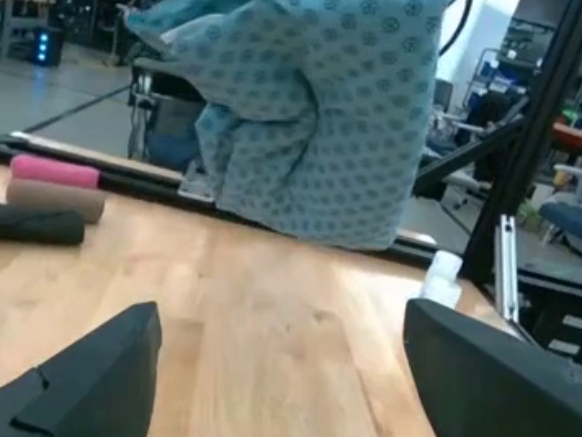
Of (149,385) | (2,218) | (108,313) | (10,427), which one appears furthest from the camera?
(2,218)

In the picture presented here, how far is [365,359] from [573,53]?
19.43 inches

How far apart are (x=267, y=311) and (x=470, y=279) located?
398 mm

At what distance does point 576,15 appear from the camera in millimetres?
705

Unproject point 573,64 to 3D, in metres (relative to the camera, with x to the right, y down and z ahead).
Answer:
(0.360, -0.197, 0.719)

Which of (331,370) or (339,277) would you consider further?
(339,277)

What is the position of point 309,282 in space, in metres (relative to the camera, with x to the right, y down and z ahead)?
(0.021, 0.076, 0.633)

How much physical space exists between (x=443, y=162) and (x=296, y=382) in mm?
435

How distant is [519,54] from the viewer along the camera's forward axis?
4.845 m

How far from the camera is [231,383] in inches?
16.18

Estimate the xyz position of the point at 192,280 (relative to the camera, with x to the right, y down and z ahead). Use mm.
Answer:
(-105, 66, 550)

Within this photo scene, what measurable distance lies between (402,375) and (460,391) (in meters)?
0.433

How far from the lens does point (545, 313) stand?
83.4cm

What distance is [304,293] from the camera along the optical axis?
0.601 metres

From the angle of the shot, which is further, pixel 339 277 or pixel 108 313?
pixel 339 277

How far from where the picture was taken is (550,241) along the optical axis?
4.485 metres

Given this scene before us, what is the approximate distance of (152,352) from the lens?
0.095 metres

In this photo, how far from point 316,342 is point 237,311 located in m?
0.081

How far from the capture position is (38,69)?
5.498m

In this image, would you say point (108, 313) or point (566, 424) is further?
point (108, 313)

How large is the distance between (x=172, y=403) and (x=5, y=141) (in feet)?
1.803

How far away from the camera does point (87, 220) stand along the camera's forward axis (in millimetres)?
599

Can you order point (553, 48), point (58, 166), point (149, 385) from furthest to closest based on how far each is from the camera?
point (553, 48) > point (58, 166) > point (149, 385)
